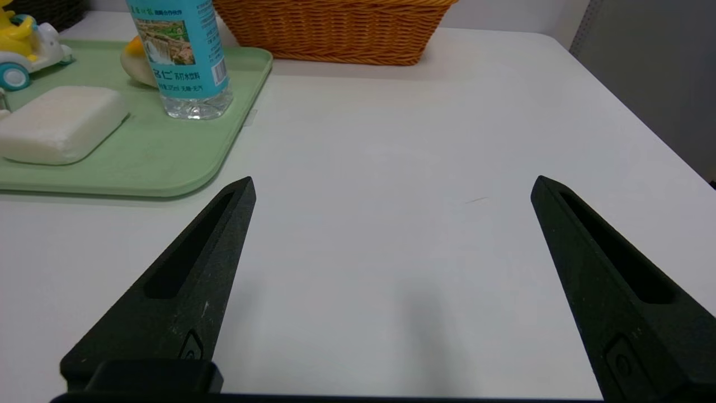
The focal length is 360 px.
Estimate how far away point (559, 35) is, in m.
0.59
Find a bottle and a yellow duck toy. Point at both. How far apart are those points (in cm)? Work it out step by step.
Bottle: at (175, 23), depth ≈ 27.6 cm
Yellow duck toy: at (20, 42), depth ≈ 36.2 cm
Difference across the image ≈ 19.9 cm
Depth difference = 36.2 - 27.6 = 8.6 cm
Straight-line distance = √(difference across the image² + depth difference²) = √(19.9² + 8.6²) = 21.7 cm
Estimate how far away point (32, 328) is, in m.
0.18
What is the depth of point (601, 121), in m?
0.37
